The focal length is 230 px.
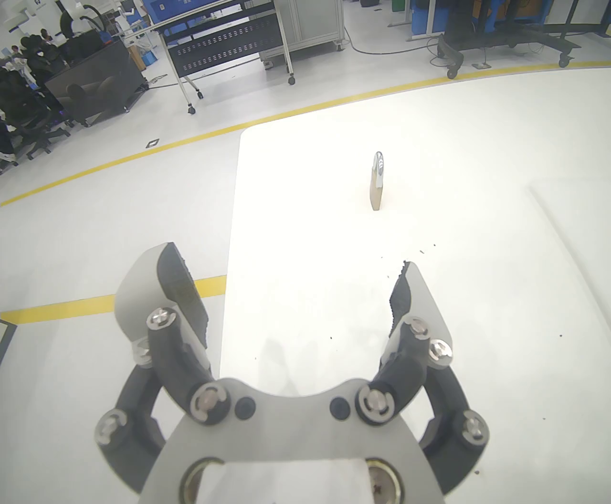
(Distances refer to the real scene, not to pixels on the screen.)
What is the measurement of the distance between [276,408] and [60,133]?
15.818 feet

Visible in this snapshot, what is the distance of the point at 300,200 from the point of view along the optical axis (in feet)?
1.136

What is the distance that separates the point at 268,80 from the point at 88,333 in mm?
2849

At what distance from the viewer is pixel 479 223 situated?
259 millimetres

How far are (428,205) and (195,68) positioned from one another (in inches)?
111.79

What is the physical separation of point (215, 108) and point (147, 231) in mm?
1677

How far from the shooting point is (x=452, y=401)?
0.238 feet

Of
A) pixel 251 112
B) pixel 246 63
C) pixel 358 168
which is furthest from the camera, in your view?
pixel 246 63

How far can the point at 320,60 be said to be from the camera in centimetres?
254.2

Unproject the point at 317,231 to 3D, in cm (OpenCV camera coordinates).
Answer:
(2.9, -2.8, 31.0)

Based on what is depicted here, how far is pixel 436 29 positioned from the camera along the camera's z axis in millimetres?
2254

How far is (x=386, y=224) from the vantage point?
28.9 cm

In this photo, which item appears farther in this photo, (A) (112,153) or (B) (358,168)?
(A) (112,153)

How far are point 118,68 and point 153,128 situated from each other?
1.310 meters

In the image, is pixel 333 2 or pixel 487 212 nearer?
pixel 487 212

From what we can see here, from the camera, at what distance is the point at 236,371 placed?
0.787 feet

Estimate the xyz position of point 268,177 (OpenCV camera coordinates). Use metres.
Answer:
(-0.048, -0.130, 0.396)

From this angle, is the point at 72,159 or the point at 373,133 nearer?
the point at 373,133

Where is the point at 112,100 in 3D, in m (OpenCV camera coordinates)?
(-2.417, -1.991, 2.803)

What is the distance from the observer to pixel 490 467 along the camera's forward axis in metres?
0.153

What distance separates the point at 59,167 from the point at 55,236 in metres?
1.522

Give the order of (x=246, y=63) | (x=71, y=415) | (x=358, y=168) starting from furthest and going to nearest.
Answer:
(x=246, y=63) → (x=71, y=415) → (x=358, y=168)

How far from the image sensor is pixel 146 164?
2.061 metres
